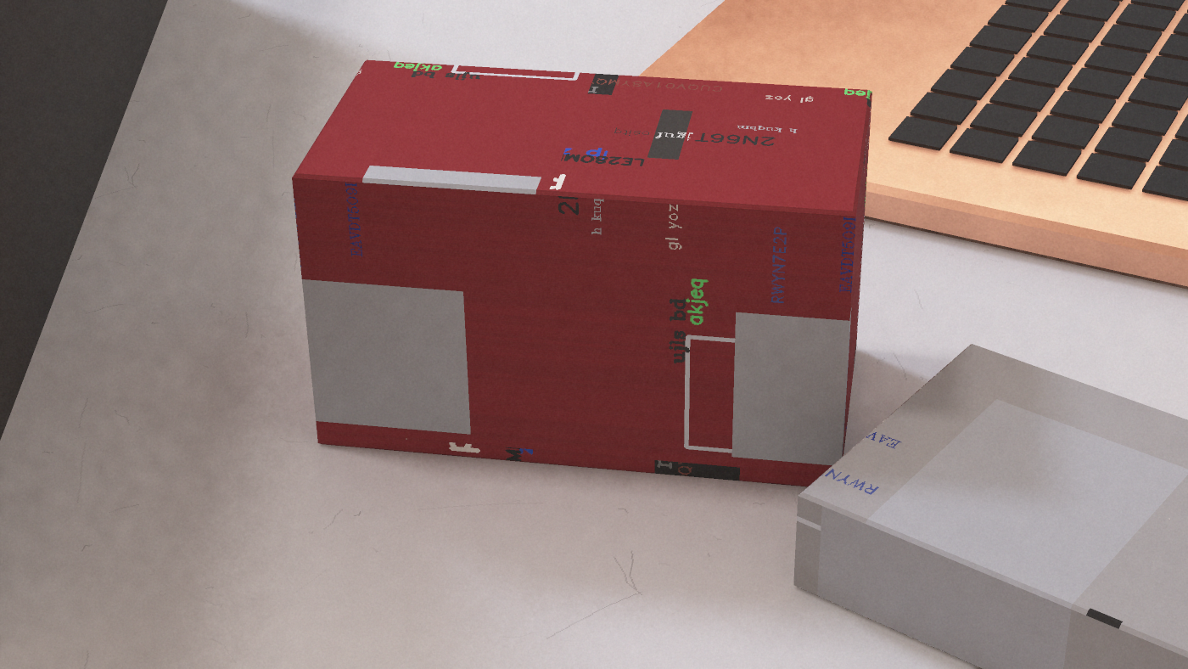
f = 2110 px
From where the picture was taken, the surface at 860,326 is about 22.1 in away.
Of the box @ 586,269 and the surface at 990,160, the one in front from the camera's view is the box @ 586,269.
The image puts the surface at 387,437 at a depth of 20.1 in.
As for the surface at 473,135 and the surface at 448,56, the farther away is the surface at 448,56.
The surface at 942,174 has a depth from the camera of 23.9 in.
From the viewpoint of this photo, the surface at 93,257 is 23.5 in away.
